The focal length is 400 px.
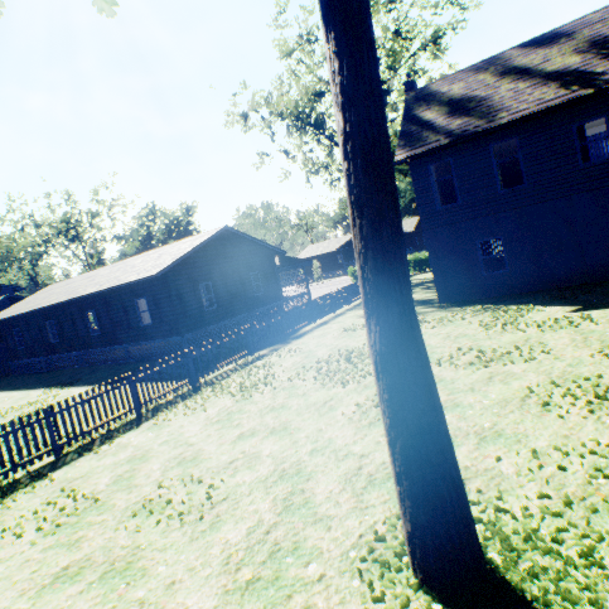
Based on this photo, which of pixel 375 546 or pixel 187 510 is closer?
pixel 375 546

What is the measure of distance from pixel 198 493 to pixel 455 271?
15.6m

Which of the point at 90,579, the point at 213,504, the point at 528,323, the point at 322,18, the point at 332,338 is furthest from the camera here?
the point at 332,338

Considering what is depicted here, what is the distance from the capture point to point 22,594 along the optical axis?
5.00m

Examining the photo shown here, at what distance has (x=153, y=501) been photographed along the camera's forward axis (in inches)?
263

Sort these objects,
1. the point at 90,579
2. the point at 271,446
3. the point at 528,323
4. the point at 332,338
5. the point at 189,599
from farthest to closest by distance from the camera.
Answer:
the point at 332,338, the point at 528,323, the point at 271,446, the point at 90,579, the point at 189,599

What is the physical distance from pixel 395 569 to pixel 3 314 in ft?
115

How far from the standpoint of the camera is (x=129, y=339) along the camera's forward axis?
2310cm

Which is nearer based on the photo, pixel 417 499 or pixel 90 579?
pixel 417 499

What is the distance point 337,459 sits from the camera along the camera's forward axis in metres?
6.84

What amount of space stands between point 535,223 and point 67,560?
1850cm

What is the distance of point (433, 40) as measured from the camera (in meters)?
28.7

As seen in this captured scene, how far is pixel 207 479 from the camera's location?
23.1ft

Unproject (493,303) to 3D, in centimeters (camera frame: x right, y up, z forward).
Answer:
(755, 8, 1698)

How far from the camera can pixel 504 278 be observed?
18.0m

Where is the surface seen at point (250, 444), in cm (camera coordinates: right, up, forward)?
(-112, -280, 814)

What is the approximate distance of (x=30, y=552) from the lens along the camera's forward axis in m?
5.87

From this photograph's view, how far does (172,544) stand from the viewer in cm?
544

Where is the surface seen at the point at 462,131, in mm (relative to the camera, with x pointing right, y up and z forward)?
(6703, 7464, 17729)

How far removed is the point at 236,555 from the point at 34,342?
30.3 meters

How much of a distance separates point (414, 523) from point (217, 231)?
70.9 feet

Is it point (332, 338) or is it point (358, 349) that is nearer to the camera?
point (358, 349)

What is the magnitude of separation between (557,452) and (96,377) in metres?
20.7
